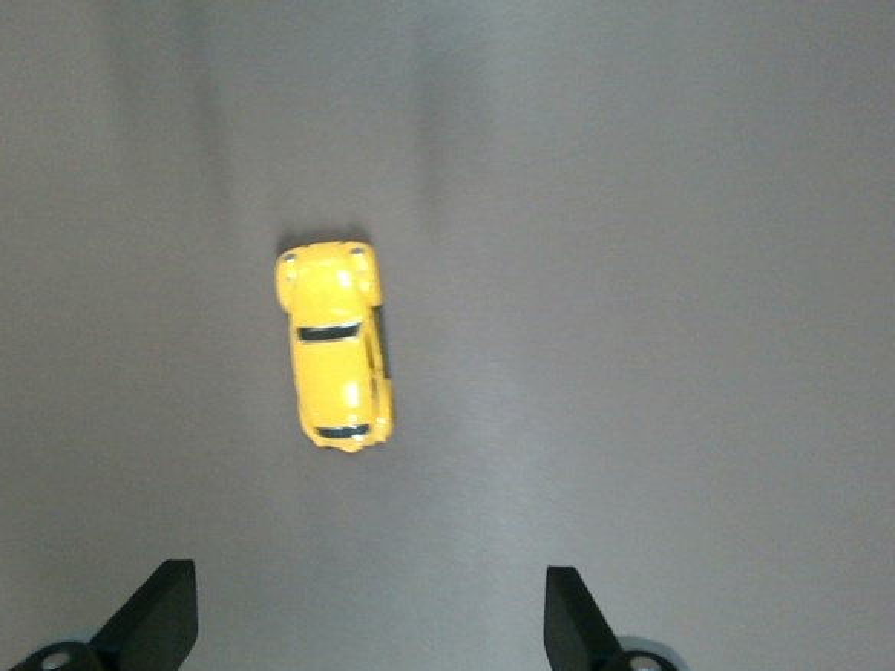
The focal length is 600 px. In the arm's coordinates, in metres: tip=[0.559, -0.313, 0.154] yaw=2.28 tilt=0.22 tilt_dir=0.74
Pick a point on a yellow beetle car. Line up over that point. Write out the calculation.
Yellow beetle car: at (328, 282)
Where the gripper would land: (385, 414)
Offset right in the image: about -0.023 m
Offset up in the image: about 0.067 m
Image right, in the arm's axes = (cos(yaw), sin(yaw)) = (cos(2.28), sin(2.28)) = (-0.651, 0.759)
Image up, in the arm's axes = (-sin(yaw), cos(yaw)) = (-0.759, -0.651)
Move = offset right * image right + offset up * image up = -0.023 * (-0.651, 0.759) + 0.067 * (-0.759, -0.651) = (-0.036, -0.061) m
Goal = tip + move = (0.559, -0.313) + (-0.036, -0.061) = (0.523, -0.374) m
Distance to move = sqrt((-0.036)^2 + (-0.061)^2) = 0.071 m
Lined up already (within 0.02 m)? 0.071 >= 0.02, so no
